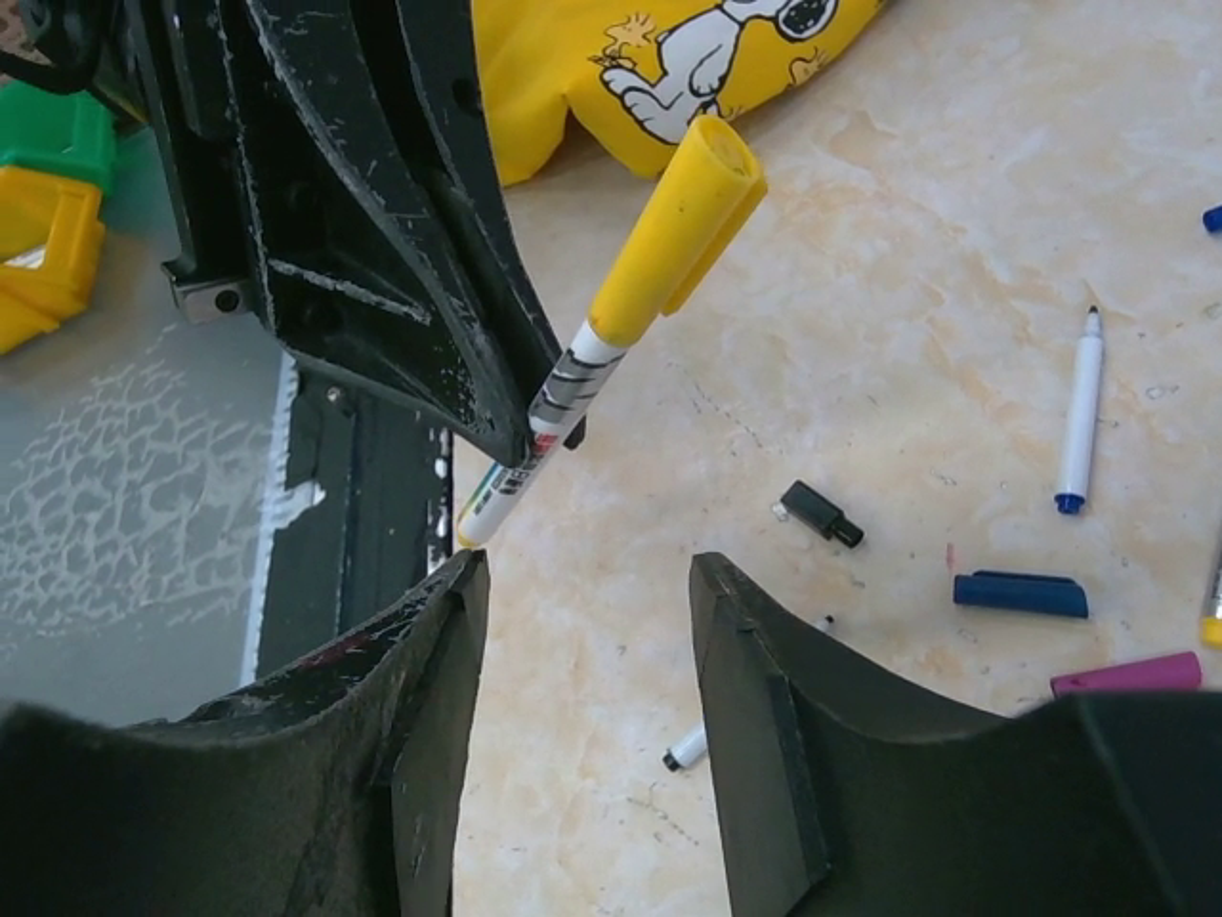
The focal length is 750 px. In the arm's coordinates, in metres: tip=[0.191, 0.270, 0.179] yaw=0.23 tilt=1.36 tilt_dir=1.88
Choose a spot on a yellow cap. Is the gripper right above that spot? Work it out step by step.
Yellow cap: pixel (711, 190)
Spot straight below the gripper: (760, 701)
Error right in the image ≈ 0.042 m, after correcting for the viewing angle (in raw pixels, the point is left of the landing spot)
Error up in the image ≈ 0.029 m
Image right, in the arm's axes = (cos(yaw), sin(yaw)) = (cos(0.23), sin(0.23)) = (0.974, 0.228)
Image up, in the arm's axes = (-sin(yaw), cos(yaw)) = (-0.228, 0.974)
Move = error right * image right + error up * image up = 0.042 * (0.974, 0.228) + 0.029 * (-0.228, 0.974) = (0.034, 0.038) m
New position = tip + move = (0.191, 0.270) + (0.034, 0.038) = (0.225, 0.308) m
Length of the move = sqrt(0.034^2 + 0.038^2) = 0.051 m
Lined up (within 0.02 m)? 0.051 >= 0.02, so no
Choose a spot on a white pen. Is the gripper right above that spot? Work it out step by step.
White pen: pixel (1089, 367)
Spot straight below the gripper: (760, 701)
Error right in the image ≈ 0.140 m
Error up in the image ≈ 0.110 m
Image right, in the arm's axes = (cos(yaw), sin(yaw)) = (cos(0.23), sin(0.23)) = (0.974, 0.228)
Image up, in the arm's axes = (-sin(yaw), cos(yaw)) = (-0.228, 0.974)
Move = error right * image right + error up * image up = 0.140 * (0.974, 0.228) + 0.110 * (-0.228, 0.974) = (0.111, 0.139) m
New position = tip + move = (0.191, 0.270) + (0.111, 0.139) = (0.302, 0.409) m
Length of the move = sqrt(0.111^2 + 0.139^2) = 0.178 m
Lined up (within 0.02 m)? 0.178 >= 0.02, so no
